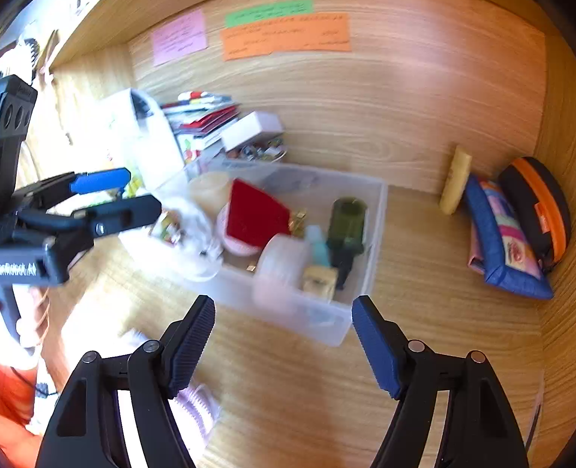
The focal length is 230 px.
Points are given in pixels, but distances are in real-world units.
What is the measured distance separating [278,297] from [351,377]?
3.78 inches

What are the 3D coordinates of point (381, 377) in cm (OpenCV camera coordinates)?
(3.5, 5.3, 6.9)

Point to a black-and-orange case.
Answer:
(537, 206)

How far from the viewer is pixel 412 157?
310mm

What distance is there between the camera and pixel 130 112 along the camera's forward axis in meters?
0.216

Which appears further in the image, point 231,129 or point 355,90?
point 231,129

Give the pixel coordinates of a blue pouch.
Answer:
(503, 236)

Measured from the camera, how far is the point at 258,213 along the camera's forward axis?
0.229 metres

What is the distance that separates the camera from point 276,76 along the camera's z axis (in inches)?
11.95

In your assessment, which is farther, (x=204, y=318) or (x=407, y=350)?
(x=204, y=318)

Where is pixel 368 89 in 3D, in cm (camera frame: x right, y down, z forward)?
(11.5, -20.6, 27.0)

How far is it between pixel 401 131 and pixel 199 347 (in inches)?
13.96

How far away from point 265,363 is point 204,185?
0.658 ft

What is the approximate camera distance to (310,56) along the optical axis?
264mm

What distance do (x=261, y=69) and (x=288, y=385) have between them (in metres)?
0.412

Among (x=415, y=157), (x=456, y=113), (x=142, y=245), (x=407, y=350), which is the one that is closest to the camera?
(x=407, y=350)

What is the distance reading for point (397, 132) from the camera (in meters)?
0.295

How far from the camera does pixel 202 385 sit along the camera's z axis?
14.5 cm

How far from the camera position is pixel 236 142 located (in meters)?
0.325
